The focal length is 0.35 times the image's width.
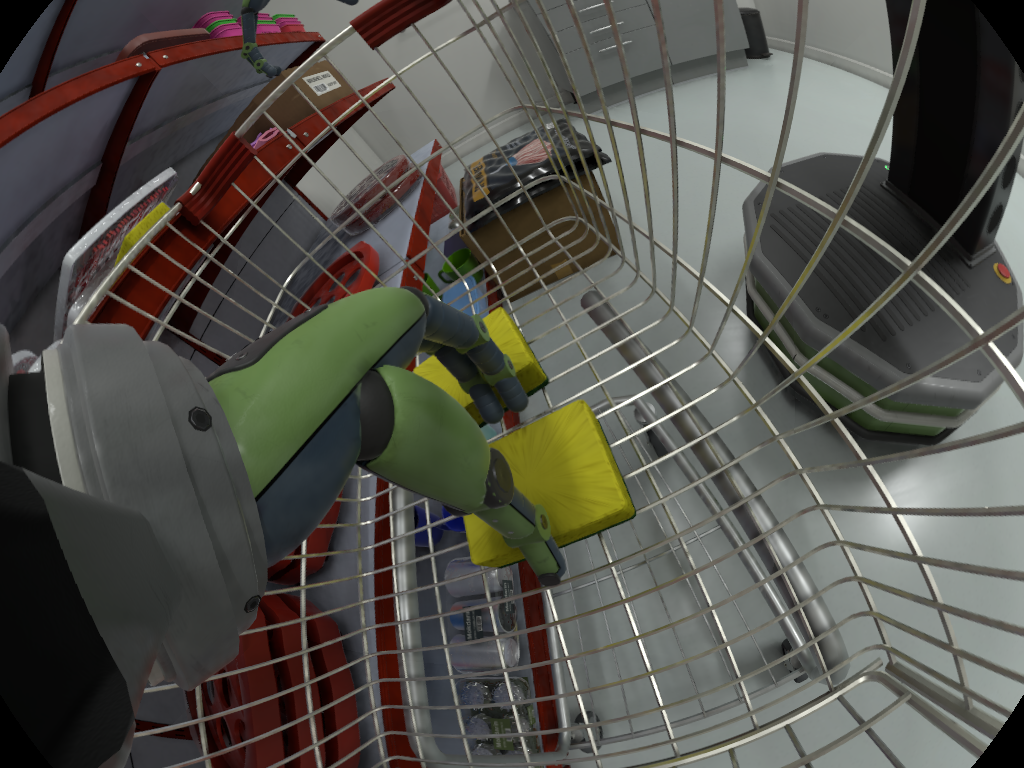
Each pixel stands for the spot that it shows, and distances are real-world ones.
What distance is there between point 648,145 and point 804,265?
3.842 ft

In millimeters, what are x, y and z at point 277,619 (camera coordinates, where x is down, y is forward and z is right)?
(211, 226, -210)

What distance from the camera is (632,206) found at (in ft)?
3.49

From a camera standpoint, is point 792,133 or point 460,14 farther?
point 460,14

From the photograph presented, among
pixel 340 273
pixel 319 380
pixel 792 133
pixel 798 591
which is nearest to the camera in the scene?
pixel 319 380

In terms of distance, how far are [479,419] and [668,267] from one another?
0.83 metres

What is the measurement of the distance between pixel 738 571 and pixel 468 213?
38.28 inches

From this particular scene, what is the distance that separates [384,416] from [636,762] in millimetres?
757

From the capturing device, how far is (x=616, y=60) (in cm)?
133.5

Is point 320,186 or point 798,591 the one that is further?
point 320,186

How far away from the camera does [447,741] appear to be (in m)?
0.42

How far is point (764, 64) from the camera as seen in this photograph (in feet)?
4.06

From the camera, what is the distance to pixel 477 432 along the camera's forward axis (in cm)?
10.3

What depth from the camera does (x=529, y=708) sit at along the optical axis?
0.39 m

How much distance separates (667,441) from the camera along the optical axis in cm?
52.3

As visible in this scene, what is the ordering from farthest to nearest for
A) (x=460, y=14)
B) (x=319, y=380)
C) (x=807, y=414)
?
(x=460, y=14) → (x=807, y=414) → (x=319, y=380)

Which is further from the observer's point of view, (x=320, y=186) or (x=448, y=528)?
(x=320, y=186)

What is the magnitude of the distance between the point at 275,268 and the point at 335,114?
2.218ft

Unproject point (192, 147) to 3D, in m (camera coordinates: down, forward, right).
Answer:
(-0.777, 0.662, -1.049)

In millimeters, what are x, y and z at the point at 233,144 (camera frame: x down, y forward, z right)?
(-206, 195, -240)

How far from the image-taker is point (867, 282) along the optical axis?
1.103ft

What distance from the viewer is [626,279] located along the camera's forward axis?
91.9 centimetres

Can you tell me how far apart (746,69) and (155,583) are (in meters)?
2.77
